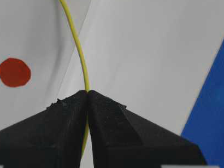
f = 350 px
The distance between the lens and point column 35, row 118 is four inches.
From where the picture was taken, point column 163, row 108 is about nine inches away.
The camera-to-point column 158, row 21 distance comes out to eight inches.
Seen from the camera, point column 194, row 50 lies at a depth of nine inches.
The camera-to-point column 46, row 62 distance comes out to seven inches.
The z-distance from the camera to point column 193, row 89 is nine inches.
